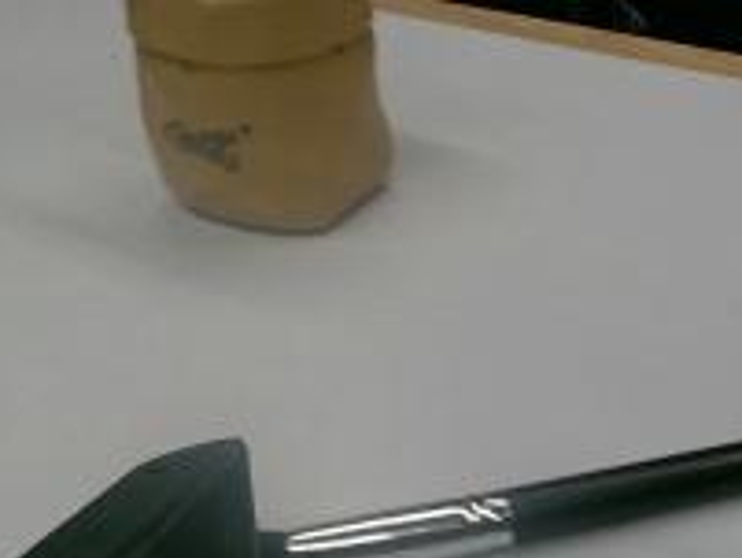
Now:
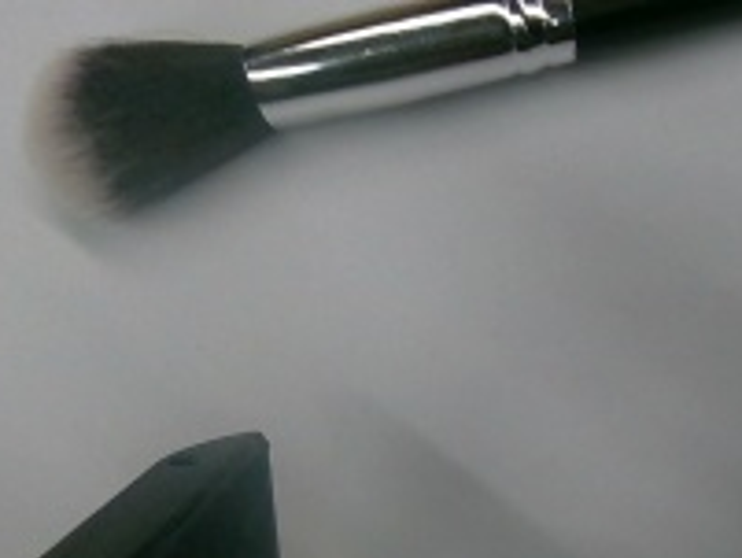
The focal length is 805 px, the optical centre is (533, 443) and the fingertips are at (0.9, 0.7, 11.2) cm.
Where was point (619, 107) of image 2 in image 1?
out of view
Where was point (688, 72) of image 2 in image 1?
[593, 553]
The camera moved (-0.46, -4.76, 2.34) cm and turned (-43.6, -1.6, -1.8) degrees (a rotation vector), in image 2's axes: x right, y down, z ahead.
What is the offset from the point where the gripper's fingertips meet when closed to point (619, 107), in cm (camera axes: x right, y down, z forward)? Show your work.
Match in image 1: out of view, so can't triangulate
Depth ≈ 12.2 cm
Right of the camera = (x − centre x) × depth / focal length = (619 − 533) × 12.2 / 805 = 1.3 cm
Down from the camera = (y − centre y) × depth / focal length = (107 − 443) × 12.2 / 805 = -5.1 cm
Offset = (right, down, depth) − fingertips = (1.3, -5.1, 12.2) − (0.9, 0.7, 11.2) = (0.4, -5.8, 1.0) cm
Would the fingertips close on that exact spot? no
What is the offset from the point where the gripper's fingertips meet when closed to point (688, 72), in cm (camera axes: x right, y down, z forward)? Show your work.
Match in image 1: (593, 553)
Lens distortion: small
With the camera's turn undone = (593, 553) rotated by (43.6, 1.6, 1.8) degrees = (640, -136)
Shift in y = -136 − 72 = -208 px
Pixels from centre = -136 − 443 = -579 px
Depth = (focal length × move down − pixels from centre × move ahead) / shift = (805 × (-4.76) − (-579) × 2.34) / (-208) = (-3831.8 − (-1354.86)) / (-208) = -2476.94 / (-208) = 11.9 cm
Right of the camera = (x − centre x) × depth / focal length = (688 − 533) × 11.9 / 805 = 2.3 cm
Down from the camera = (y − centre y) × depth / focal length = (72 − 443) × 11.9 / 805 = -5.5 cm
Offset = (right, down, depth) − fingertips = (2.3, -5.5, 11.9) − (0.9, 0.7, 11.2) = (1.4, -6.2, 0.7) cm
Would the fingertips close on that exact spot? no
